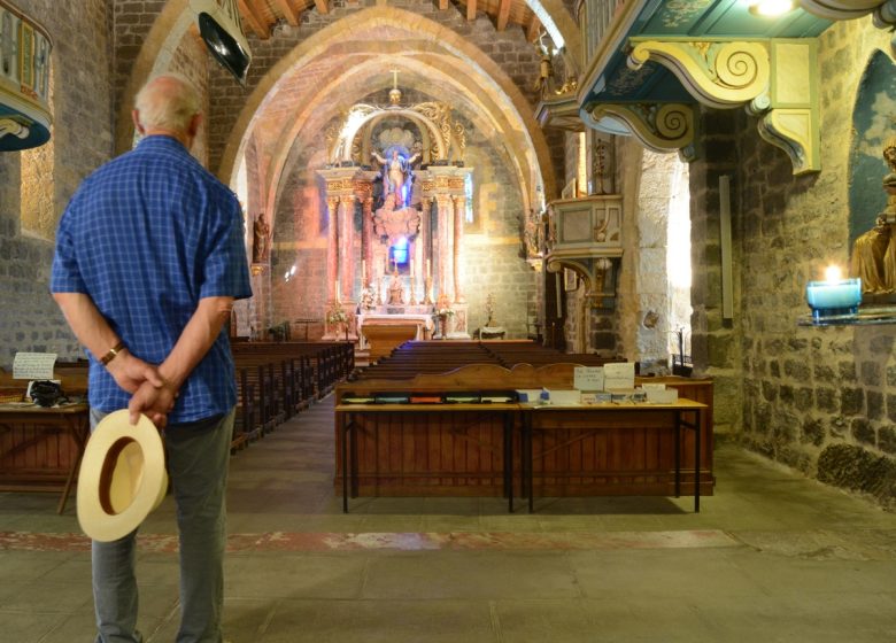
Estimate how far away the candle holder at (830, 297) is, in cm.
336.3
